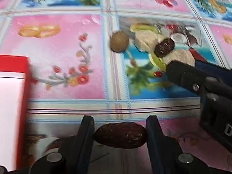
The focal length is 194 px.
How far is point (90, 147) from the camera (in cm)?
9.7
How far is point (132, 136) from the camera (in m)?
0.11
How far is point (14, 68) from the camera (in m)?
0.16
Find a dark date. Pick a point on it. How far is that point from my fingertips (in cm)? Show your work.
Where the fingertips would meet: at (118, 123), depth ≈ 13.1 cm
Dark date: at (121, 134), depth ≈ 11.0 cm
Forward = object depth - fingertip depth = 11.0 - 13.1 = -2.1 cm
Right of the fingertips ≈ 0.2 cm
Down from the fingertips ≈ 0.1 cm
Distance = √(forward² + right² + down²) = √((-2.1)² + 0.2² + 0.1²) = 2.1 cm
